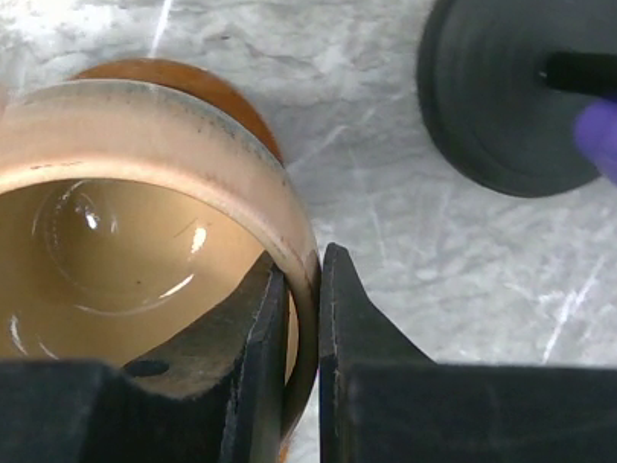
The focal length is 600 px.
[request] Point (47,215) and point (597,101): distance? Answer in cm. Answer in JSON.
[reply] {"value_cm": 19.2}
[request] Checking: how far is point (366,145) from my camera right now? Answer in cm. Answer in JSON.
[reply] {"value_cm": 26.0}
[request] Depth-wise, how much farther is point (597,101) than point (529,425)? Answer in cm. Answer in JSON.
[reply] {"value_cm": 18.3}
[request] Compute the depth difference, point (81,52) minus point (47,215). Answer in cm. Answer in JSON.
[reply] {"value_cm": 5.8}
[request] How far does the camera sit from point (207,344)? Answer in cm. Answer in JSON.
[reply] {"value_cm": 8.7}
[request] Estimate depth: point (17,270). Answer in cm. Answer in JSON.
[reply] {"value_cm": 16.4}
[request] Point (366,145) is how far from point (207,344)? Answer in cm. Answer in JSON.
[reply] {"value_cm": 18.5}
